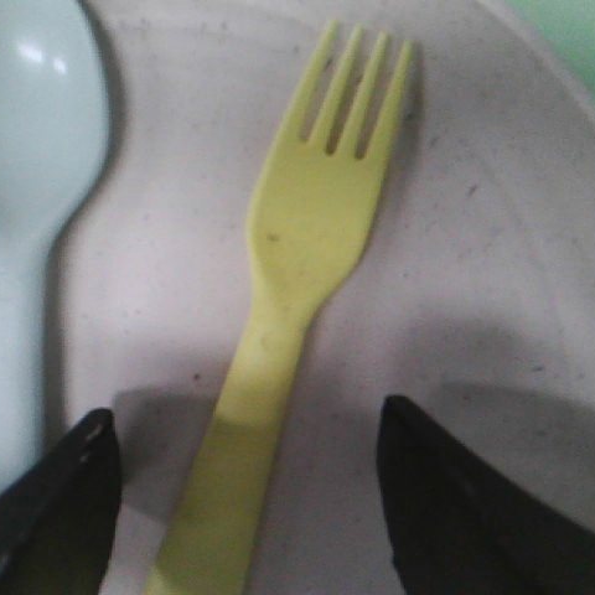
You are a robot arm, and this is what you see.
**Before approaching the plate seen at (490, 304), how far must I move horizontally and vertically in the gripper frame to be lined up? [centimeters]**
5.0cm to the right, 2.1cm up

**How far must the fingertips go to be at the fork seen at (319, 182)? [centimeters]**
5.4cm

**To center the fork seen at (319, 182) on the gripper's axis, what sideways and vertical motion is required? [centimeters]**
1.2cm to the right, 4.7cm up

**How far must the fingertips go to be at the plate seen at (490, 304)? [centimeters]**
5.9cm

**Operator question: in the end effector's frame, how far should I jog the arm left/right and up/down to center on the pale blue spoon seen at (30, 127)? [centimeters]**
4.7cm to the left, 5.7cm up

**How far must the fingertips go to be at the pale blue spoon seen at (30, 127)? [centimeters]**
8.0cm

